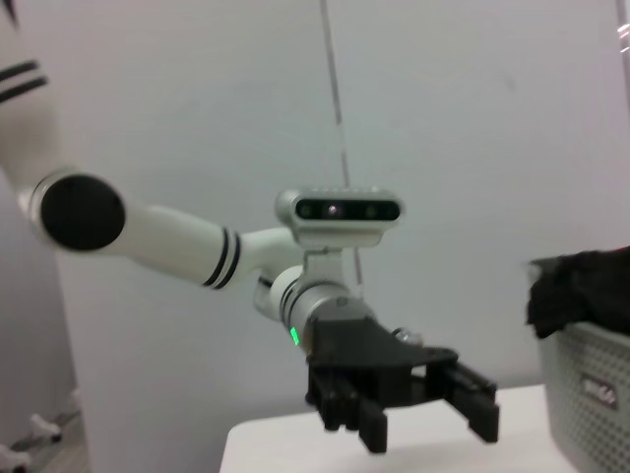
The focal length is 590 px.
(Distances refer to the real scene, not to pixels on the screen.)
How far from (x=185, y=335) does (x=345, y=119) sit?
38.3 cm

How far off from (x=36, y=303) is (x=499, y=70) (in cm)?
155.0

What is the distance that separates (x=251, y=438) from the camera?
760 millimetres

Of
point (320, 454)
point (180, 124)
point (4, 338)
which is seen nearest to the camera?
point (320, 454)

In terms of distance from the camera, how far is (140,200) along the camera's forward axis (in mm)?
842

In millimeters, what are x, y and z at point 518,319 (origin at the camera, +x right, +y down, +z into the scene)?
(283, 118, 864)

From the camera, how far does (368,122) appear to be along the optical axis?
85.1 centimetres

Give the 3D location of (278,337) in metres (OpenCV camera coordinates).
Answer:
(-0.063, 0.143, 0.859)

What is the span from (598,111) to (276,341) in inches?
22.20

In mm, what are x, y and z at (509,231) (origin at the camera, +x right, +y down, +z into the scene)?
(269, -10, 858)

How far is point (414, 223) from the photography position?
857mm

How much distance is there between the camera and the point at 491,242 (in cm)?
85.8

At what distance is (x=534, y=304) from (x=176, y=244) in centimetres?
32.0

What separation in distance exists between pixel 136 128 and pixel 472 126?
1.559 feet

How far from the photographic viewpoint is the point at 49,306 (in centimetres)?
183.7

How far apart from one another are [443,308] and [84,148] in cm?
55.6

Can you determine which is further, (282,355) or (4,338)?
(4,338)

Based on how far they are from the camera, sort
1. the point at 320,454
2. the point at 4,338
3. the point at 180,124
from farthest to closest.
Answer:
the point at 4,338 → the point at 180,124 → the point at 320,454

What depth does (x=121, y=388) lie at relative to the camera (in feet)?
2.810

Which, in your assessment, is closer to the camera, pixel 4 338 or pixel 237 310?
pixel 237 310

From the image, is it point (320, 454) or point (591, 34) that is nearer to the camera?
point (320, 454)

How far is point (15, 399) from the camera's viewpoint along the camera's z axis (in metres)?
1.866

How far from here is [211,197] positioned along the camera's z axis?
2.783 ft
